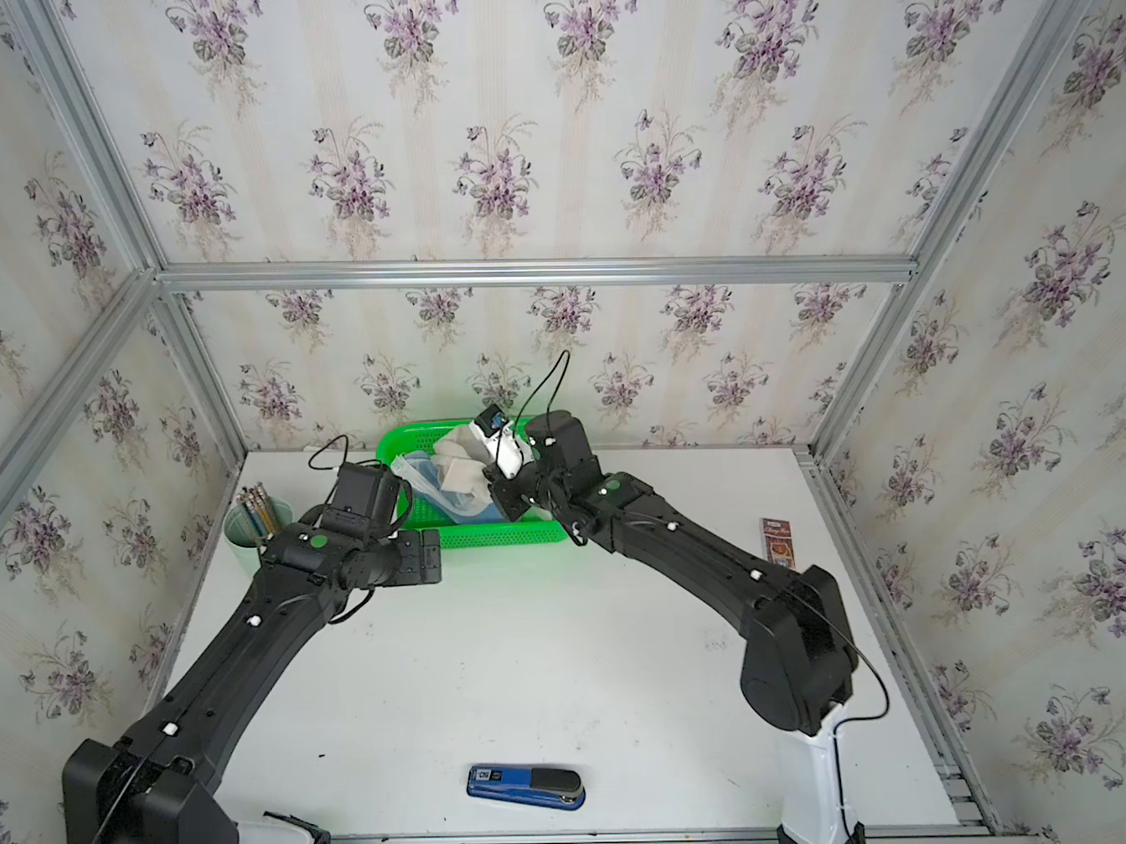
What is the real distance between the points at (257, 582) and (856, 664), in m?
0.539
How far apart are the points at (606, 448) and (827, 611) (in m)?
0.762
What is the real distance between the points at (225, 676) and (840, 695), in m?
0.524
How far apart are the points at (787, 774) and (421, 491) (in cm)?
69.8
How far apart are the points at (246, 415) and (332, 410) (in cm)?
16.7
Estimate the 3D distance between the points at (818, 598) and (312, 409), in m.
0.967
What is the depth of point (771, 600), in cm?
52.9
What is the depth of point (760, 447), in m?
1.272
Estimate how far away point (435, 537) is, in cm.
74.9
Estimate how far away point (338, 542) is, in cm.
55.6
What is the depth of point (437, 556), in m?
0.750
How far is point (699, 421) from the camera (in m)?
1.236
